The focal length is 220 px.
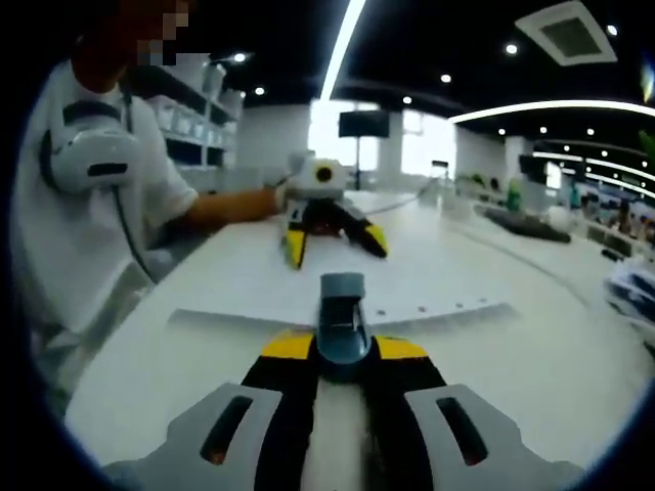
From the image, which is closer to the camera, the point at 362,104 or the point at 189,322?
the point at 189,322

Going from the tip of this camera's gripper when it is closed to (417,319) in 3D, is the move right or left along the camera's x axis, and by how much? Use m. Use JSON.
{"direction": "right", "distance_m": 0.047}

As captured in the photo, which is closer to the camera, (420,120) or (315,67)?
(315,67)

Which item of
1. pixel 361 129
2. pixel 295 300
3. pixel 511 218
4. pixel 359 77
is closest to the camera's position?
pixel 295 300

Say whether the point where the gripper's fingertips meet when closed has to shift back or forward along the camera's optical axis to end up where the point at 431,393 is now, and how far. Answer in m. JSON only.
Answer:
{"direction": "back", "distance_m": 0.074}

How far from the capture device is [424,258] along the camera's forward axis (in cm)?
27.1

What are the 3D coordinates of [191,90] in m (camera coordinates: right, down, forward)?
(-1.529, -1.543, 1.462)

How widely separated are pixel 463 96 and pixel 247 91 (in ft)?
14.132

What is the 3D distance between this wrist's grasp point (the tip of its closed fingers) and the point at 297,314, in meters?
0.052

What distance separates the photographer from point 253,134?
12.809 feet

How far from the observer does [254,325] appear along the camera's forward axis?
0.138 m

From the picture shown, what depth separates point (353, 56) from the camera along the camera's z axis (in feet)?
8.396

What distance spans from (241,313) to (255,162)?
4519 mm

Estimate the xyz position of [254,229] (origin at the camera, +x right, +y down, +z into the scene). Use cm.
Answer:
(-15.7, -1.8, 38.1)

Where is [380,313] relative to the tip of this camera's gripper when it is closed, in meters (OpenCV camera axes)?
(0.020, 0.002, 0.031)

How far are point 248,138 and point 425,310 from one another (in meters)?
4.756

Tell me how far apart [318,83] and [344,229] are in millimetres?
4187

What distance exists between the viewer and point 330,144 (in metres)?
4.119

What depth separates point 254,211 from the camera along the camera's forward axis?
0.407 metres

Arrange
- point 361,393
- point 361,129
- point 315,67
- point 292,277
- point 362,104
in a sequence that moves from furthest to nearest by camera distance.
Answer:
point 362,104 → point 315,67 → point 361,129 → point 292,277 → point 361,393

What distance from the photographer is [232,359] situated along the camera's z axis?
10.5 centimetres

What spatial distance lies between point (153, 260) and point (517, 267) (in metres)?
0.717

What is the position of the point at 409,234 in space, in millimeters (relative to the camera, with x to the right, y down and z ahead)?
(126, -8, 377)

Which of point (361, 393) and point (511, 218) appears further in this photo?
point (511, 218)

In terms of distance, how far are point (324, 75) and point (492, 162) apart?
4483 mm

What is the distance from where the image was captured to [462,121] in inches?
163.19

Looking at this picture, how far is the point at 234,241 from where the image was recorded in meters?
0.312
